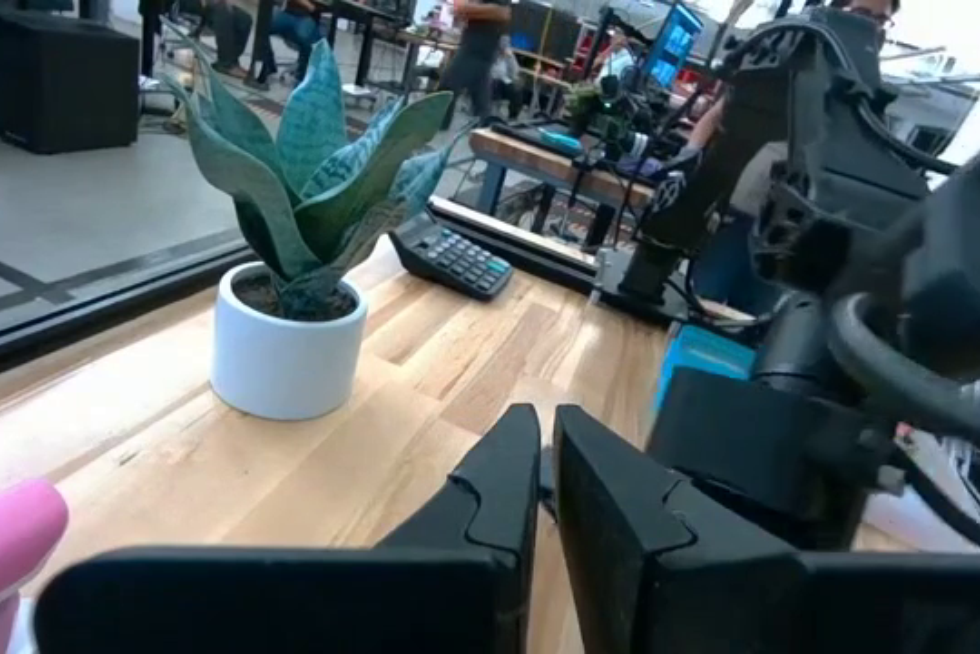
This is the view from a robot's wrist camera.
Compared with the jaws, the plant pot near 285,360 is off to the left.
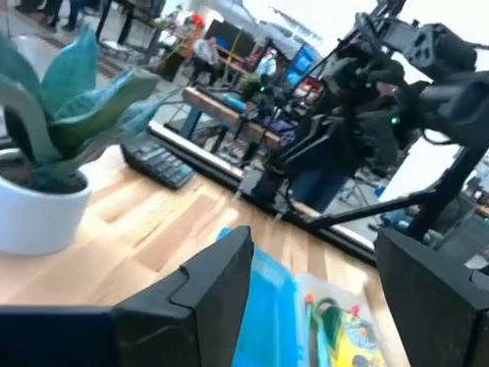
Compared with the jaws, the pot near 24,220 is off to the left.
